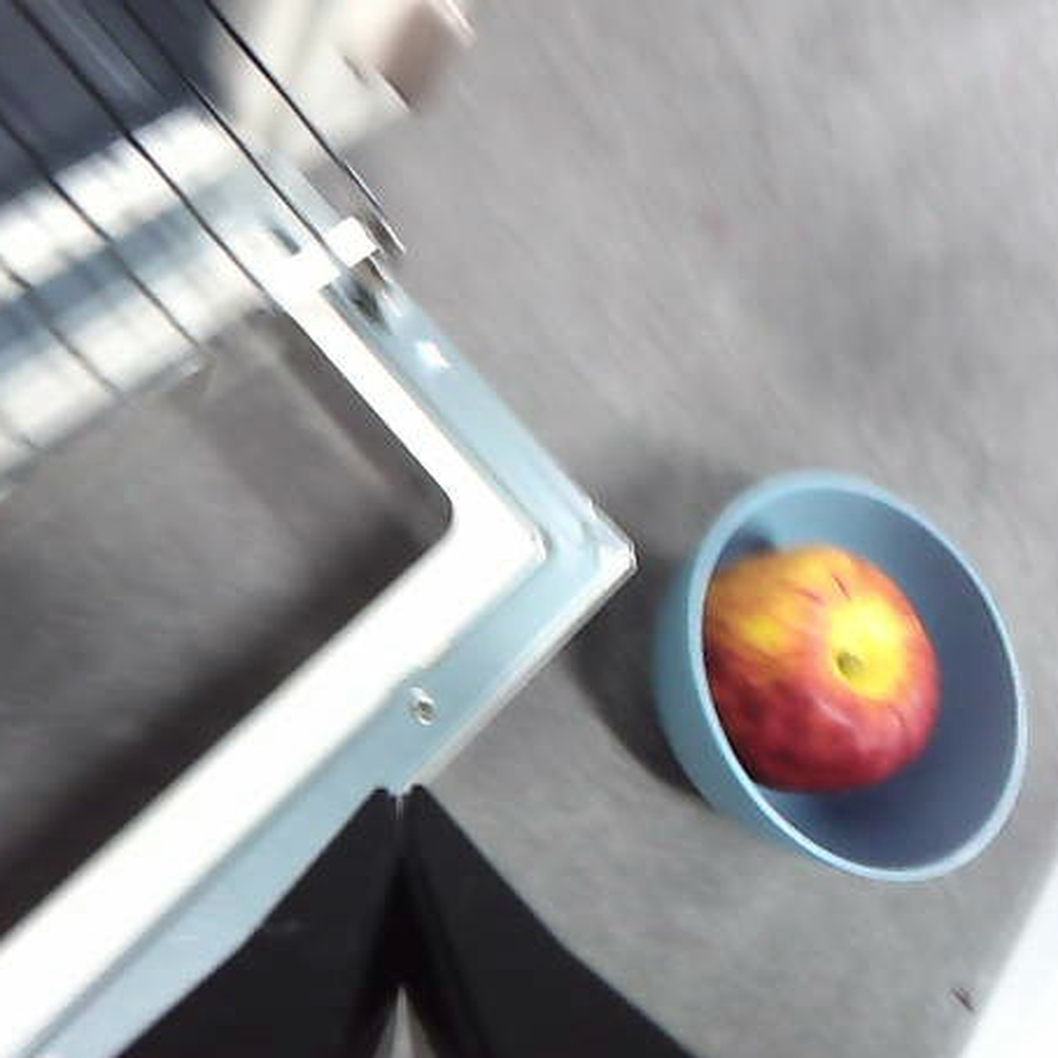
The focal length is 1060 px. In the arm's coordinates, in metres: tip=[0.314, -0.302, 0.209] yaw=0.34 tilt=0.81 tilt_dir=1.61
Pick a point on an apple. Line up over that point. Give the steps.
Apple: at (821, 665)
Where the gripper would land: (226, 918)
Gap right in the image ≈ 0.162 m
Gap up in the image ≈ 0.070 m
Image right, in the arm's axes = (cos(yaw), sin(yaw)) = (cos(0.34), sin(0.34)) = (0.943, 0.333)
Image up, in the arm's axes = (-sin(yaw), cos(yaw)) = (-0.333, 0.943)
Move = gap right × image right + gap up × image up = 0.162 × (0.943, 0.333) + 0.070 × (-0.333, 0.943) = (0.129, 0.120) m
New position = tip + move = (0.314, -0.302) + (0.129, 0.120) = (0.443, -0.182) m
Distance to move = √(0.129² + 0.120²) = 0.176 m
Already lined up (within 0.02 m)? 0.176 ≥ 0.02, so no
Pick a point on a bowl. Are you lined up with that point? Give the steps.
Bowl: at (914, 826)
Where the gripper would land: (226, 918)
Gap right in the image ≈ 0.211 m
Gap up in the image ≈ 0.033 m
Image right, in the arm's axes = (cos(yaw), sin(yaw)) = (cos(0.34), sin(0.34)) = (0.943, 0.333)
Image up, in the arm's axes = (-sin(yaw), cos(yaw)) = (-0.333, 0.943)
Move = gap right × image right + gap up × image up = 0.211 × (0.943, 0.333) + 0.033 × (-0.333, 0.943) = (0.188, 0.101) m
New position = tip + move = (0.314, -0.302) + (0.188, 0.101) = (0.502, -0.201) m
Distance to move = √(0.188² + 0.101²) = 0.213 m
Lined up (within 0.02 m)? 0.213 ≥ 0.02, so no
